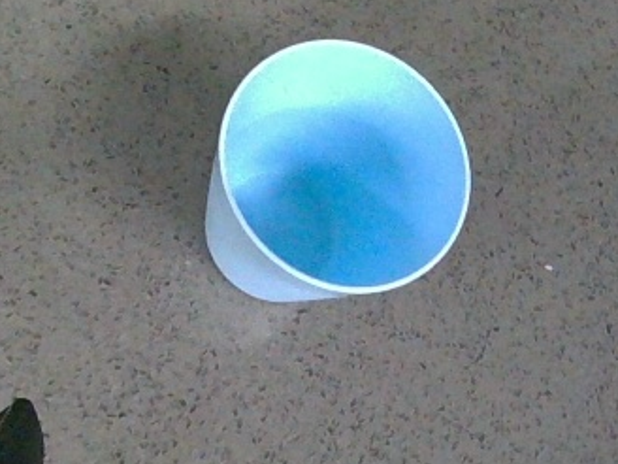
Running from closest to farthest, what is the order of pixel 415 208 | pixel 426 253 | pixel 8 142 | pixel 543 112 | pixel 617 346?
pixel 426 253 < pixel 415 208 < pixel 8 142 < pixel 617 346 < pixel 543 112

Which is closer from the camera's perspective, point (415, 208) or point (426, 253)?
point (426, 253)

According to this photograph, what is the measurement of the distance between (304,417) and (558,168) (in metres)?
0.164

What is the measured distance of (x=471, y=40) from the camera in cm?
35.2

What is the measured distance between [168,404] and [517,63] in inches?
8.69

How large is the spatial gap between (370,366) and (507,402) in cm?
6.0

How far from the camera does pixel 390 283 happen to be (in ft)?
0.697

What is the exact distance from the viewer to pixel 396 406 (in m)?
0.290

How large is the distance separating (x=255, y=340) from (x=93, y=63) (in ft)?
0.408

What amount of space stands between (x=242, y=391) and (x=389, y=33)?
171 millimetres

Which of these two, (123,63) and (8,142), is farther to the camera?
(123,63)

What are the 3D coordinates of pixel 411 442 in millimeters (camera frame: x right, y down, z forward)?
(39, 81, 288)

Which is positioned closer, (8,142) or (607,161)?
(8,142)

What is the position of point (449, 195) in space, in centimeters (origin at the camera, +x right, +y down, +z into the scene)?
(4.3, -1.1, 23.4)

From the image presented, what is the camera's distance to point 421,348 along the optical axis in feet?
0.983

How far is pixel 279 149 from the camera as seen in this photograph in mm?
286

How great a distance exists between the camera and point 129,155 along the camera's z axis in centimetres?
28.5

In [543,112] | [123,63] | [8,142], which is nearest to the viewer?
[8,142]

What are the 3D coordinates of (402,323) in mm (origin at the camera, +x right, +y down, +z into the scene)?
(37, 37, 300)

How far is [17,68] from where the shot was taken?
281mm

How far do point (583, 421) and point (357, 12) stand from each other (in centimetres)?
19.9

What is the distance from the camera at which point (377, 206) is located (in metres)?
0.273

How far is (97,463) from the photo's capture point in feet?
0.821
